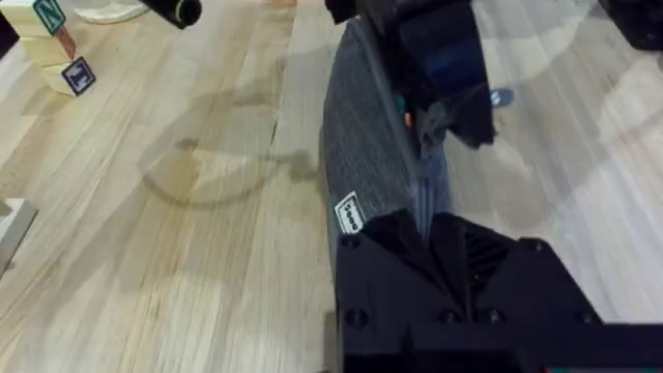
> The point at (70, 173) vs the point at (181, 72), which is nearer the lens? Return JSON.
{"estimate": "point at (70, 173)"}
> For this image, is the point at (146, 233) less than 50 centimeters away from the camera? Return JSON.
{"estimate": true}
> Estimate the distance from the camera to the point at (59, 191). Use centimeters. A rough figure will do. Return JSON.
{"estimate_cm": 31}
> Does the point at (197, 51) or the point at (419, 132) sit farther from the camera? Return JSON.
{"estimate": "point at (197, 51)"}
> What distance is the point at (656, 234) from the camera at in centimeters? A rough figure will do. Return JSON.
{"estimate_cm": 28}
